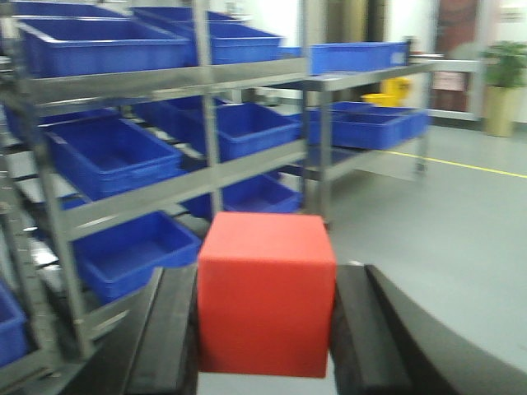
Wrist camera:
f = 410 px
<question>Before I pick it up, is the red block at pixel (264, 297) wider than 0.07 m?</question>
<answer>no</answer>
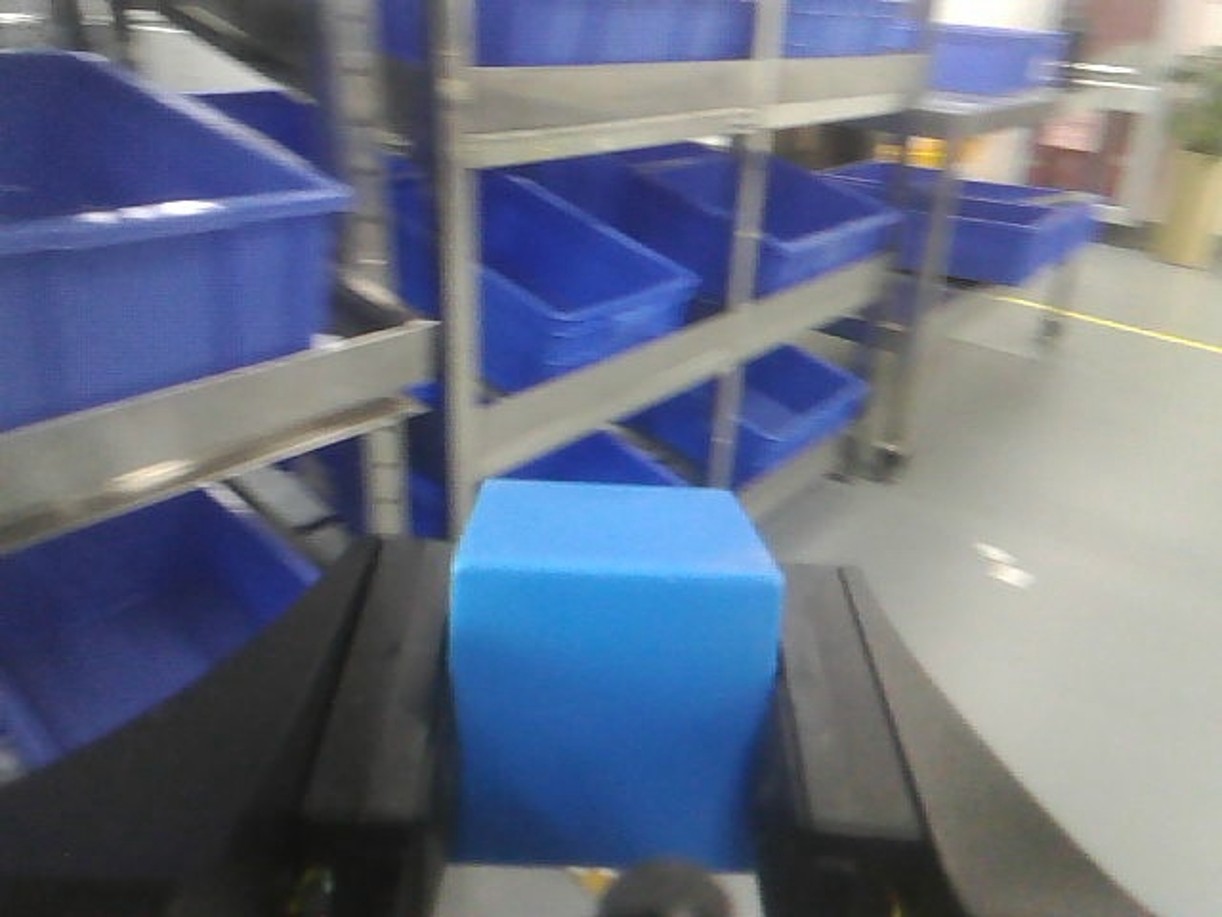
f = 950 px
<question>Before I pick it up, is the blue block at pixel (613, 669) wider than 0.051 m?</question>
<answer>no</answer>
